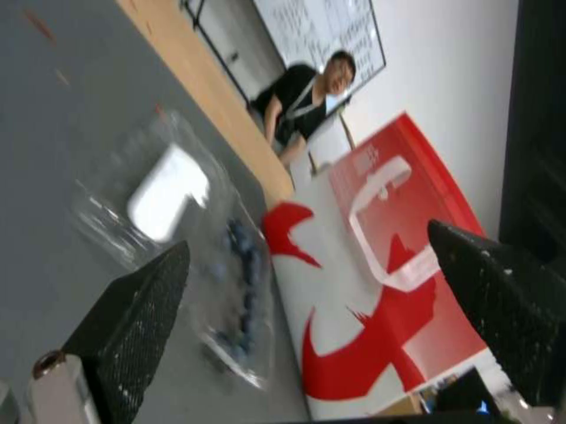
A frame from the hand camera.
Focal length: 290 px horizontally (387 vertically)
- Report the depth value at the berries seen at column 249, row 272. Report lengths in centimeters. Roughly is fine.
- 40cm
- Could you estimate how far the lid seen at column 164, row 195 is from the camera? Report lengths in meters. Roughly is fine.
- 0.29m
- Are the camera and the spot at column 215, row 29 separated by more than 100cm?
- Yep
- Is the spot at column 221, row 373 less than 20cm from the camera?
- Nope
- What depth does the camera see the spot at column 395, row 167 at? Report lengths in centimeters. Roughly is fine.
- 43cm
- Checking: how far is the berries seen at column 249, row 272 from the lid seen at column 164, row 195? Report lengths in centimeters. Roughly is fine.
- 16cm
